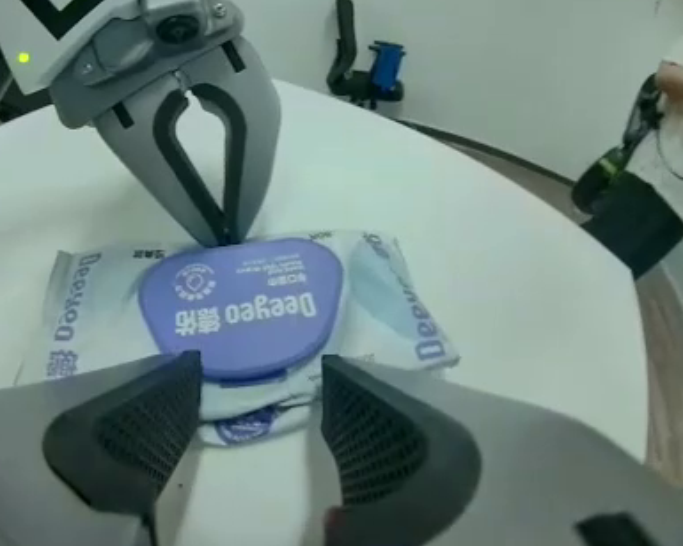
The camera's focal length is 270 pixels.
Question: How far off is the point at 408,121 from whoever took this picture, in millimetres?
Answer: 2383

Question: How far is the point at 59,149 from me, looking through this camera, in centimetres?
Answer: 18.4

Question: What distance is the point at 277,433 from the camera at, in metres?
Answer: 0.117

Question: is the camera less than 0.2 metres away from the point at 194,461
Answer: yes

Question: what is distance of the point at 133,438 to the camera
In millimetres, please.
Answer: 62

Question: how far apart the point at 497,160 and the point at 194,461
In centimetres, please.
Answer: 325.8

